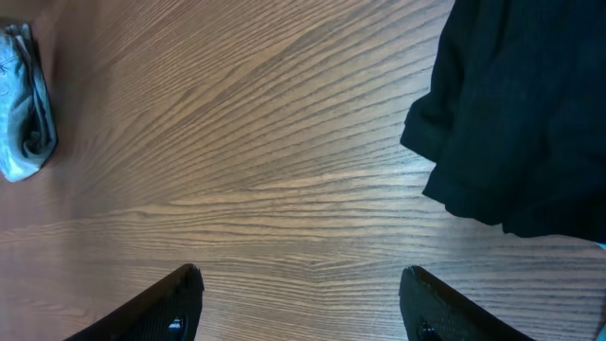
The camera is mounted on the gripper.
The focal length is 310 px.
Could you estimate how far the spot at pixel (x=26, y=273) is from the camera?
Answer:
Roughly 0.694 m
What distance is the spot at pixel (x=545, y=211) from the camera at?
Answer:
Roughly 0.152 m
Guess how far the spot at pixel (x=70, y=18) is from the lens.
Answer:
Roughly 0.485 m
So how far away from us is the spot at pixel (x=223, y=77) in this picture?
Answer:
Roughly 0.312 m
Say the depth of the spot at pixel (x=429, y=98).
Answer:
Roughly 0.191 m
Find the distance between the spot at pixel (x=148, y=197) and the camera.
Answer:
Roughly 0.402 m
